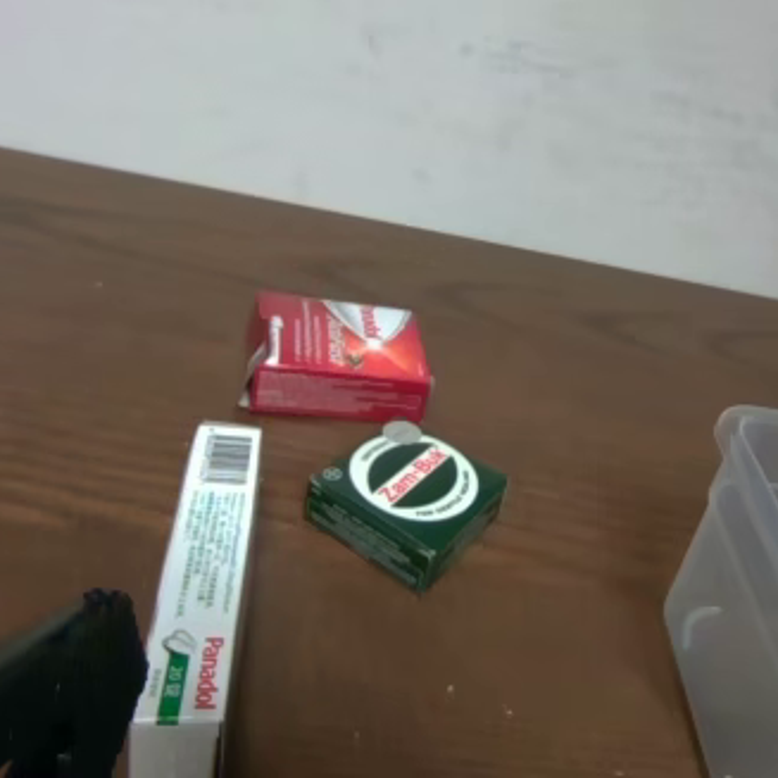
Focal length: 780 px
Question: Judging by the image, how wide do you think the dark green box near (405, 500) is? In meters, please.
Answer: Close to 0.064 meters.

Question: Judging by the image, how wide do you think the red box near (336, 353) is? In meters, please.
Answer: Close to 0.088 meters.

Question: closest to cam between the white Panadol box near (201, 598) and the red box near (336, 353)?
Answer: The nearer one is the white Panadol box.

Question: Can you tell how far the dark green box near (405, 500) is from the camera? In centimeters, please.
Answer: It's 31.9 centimeters away.

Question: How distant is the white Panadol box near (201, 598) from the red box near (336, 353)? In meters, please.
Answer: Best guess: 0.174 meters.

